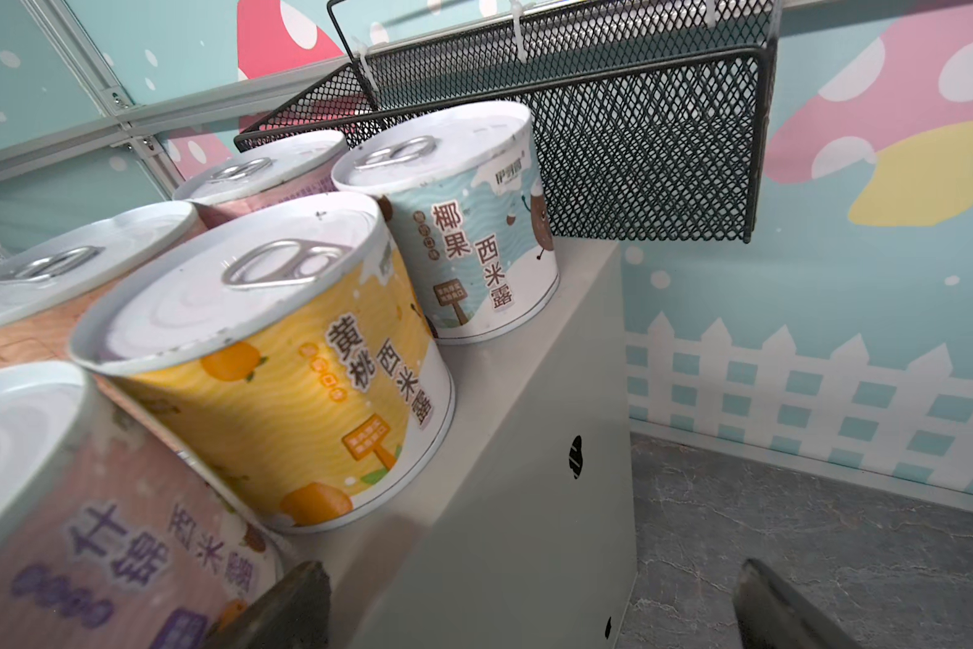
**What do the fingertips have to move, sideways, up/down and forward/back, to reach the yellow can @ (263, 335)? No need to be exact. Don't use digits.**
Left five centimetres, then up five centimetres, then forward two centimetres.

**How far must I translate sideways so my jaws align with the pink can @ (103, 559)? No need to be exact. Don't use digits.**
Left seven centimetres.

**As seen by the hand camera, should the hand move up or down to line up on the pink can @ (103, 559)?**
Up.

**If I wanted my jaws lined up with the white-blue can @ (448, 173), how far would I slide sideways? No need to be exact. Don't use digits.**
Left two centimetres.

